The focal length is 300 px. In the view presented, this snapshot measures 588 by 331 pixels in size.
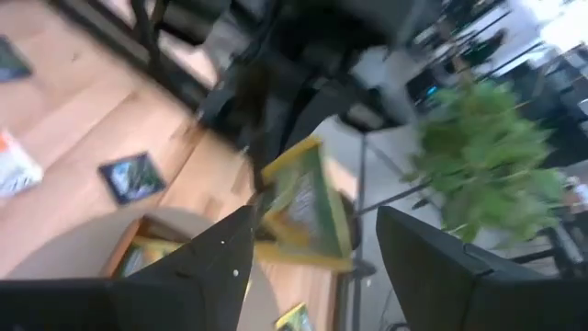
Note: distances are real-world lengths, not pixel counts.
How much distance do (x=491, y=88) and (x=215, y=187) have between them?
0.443m

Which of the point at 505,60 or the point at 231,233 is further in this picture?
the point at 505,60

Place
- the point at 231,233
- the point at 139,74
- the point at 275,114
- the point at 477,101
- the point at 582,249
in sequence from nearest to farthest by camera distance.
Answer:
the point at 231,233 < the point at 275,114 < the point at 477,101 < the point at 139,74 < the point at 582,249

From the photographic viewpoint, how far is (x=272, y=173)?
17.0 cm

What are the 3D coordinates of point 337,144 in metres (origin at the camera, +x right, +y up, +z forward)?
(0.417, 0.200, 2.683)

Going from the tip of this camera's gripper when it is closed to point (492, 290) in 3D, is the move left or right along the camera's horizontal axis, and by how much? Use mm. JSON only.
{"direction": "right", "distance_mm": 27}

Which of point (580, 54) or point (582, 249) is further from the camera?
point (580, 54)

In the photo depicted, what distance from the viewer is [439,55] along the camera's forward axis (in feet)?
15.341

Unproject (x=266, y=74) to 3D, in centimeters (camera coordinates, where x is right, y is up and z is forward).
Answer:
(-1.4, 5.4, 17.4)

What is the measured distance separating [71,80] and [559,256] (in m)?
3.354

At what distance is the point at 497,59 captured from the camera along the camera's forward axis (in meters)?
4.323

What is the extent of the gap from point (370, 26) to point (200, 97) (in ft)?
1.550

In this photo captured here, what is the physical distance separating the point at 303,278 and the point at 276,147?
0.450 meters

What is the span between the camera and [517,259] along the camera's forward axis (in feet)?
9.263

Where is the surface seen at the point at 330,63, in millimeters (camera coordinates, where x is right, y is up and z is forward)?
(25, 65, 189)

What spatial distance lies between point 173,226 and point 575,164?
18.961ft

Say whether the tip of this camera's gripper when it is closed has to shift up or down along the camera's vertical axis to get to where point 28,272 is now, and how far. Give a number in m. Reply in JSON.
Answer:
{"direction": "down", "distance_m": 0.095}

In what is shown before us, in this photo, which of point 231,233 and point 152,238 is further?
point 152,238

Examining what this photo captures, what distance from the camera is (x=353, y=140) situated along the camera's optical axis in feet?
9.649

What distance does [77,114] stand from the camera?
426mm

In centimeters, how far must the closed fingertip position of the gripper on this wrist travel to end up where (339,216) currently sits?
3.2

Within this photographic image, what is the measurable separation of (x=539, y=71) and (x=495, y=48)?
65.6cm

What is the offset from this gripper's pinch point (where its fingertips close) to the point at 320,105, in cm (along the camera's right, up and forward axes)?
(0.8, 5.8, 8.0)

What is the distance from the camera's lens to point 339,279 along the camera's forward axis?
62.7cm

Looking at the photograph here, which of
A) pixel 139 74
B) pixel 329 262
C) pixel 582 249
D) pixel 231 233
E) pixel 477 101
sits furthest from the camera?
pixel 582 249

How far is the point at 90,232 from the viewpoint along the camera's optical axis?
14.60 inches

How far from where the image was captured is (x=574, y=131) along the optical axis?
4.118 metres
